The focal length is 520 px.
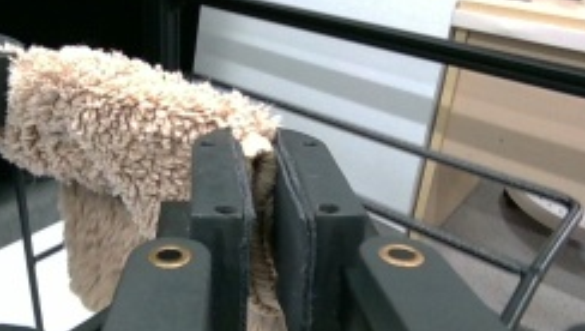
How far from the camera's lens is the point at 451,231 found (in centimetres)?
172.1

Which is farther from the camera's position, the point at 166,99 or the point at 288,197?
the point at 166,99

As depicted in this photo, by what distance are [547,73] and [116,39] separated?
1143mm

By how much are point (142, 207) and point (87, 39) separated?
1.450 meters

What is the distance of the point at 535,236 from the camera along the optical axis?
175.1 centimetres

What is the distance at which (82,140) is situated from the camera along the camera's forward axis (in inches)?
5.89

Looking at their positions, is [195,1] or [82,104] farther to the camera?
[195,1]

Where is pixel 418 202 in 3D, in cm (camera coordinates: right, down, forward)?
(34.0, 10.1, 152.6)

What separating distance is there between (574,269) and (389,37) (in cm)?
98.2

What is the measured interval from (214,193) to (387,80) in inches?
54.63

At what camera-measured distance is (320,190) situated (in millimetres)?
86

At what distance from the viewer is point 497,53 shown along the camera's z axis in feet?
3.151

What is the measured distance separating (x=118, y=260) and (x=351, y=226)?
11.6cm

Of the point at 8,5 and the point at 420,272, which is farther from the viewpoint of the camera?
the point at 8,5

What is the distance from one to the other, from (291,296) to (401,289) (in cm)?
2.6

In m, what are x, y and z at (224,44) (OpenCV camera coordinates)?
(-0.229, -0.403, 1.703)

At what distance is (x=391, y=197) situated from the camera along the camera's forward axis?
155.7 centimetres

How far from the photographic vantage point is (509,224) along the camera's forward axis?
1789 mm

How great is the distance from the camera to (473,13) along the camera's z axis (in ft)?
4.070

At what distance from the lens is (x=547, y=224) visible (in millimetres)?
1706

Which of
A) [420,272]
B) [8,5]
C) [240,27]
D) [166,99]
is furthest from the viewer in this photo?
[240,27]

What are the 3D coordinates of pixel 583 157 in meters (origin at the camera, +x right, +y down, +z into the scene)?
(0.641, -0.022, 1.276)

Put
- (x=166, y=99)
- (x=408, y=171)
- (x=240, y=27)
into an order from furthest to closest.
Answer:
(x=240, y=27)
(x=408, y=171)
(x=166, y=99)
